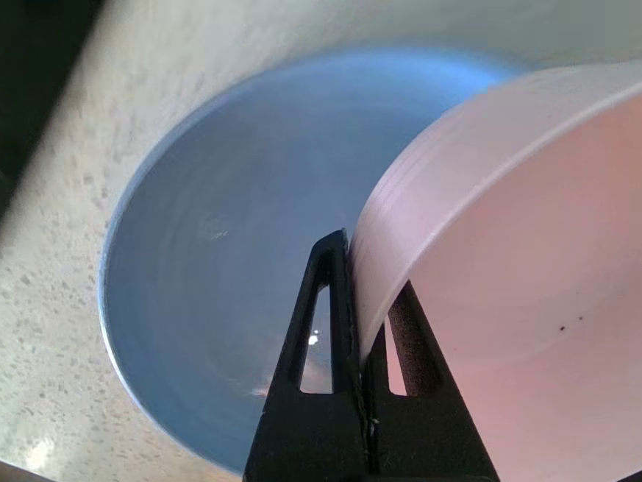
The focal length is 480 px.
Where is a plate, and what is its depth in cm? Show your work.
Position in the image: (211, 258)
Edge pixels: (135, 401), (372, 52)
Span in the image = √((372 − 135)² + (401 − 52)²) = 422 px
Actual span ≈ 16.8 cm
Distance from the camera = focal length × actual span ÷ span in the image = 480 × 16.8 ÷ 422 = 19.1 cm
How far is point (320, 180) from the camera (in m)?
0.184
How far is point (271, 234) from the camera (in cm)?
19.4
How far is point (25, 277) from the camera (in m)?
0.204
